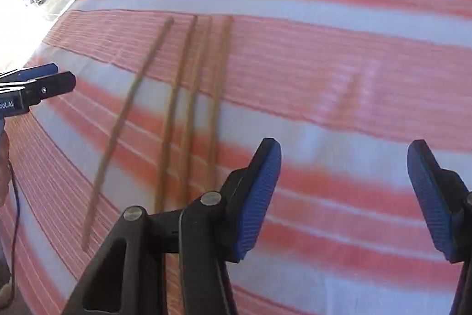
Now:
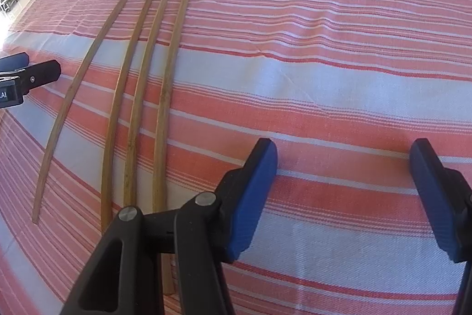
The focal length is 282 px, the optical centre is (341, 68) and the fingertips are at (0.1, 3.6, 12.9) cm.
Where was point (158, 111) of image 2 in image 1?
[205, 166]
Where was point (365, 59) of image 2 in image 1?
[400, 127]
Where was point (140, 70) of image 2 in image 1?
[185, 121]
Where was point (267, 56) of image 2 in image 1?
[307, 120]
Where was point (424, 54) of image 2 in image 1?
[455, 122]
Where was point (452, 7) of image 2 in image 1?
out of view
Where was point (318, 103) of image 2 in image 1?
[353, 174]
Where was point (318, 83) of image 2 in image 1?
[354, 153]
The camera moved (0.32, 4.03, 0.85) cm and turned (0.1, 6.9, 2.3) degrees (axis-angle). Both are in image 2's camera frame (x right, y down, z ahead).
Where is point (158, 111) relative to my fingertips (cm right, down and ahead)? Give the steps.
Same point in image 1: (205, 166)
Lens distortion: too large to triangulate
Depth by eye: about 13.3 cm
Right of the camera: about -10.3 cm
Down from the camera: about 2.4 cm
Offset = (right, down, depth) - fingertips = (-10.3, 2.4, 13.3) - (0.1, 3.6, 12.9) = (-10.4, -1.2, 0.4) cm
Is that point where the fingertips would close? no
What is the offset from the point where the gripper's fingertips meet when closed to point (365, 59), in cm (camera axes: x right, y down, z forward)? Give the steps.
Same point in image 1: (400, 127)
Lens distortion: small
Without the rotation = (400, 127) rotated by (-0.1, -6.9, -2.3) degrees = (368, 125)
Parallax in y = 125 - 59 = 66 px
Pixels from centre = 125 - 68 = 57 px
Depth = (focal length * move down - pixels from centre * move ahead) / parallax = (282 * 4.03 - 57 * 0.85) / 66 = (1136.46 - 48.45) / 66 = 1088.01 / 66 = 16.5 cm
Right of the camera = (x - centre x) * depth / focal length = (365 - 341) * 16.5 / 282 = 1.4 cm
Down from the camera = (y - centre y) * depth / focal length = (59 - 68) * 16.5 / 282 = -0.5 cm
Offset = (right, down, depth) - fingertips = (1.4, -0.5, 16.5) - (0.1, 3.6, 12.9) = (1.3, -4.1, 3.6) cm
Is that point where the fingertips would close? no
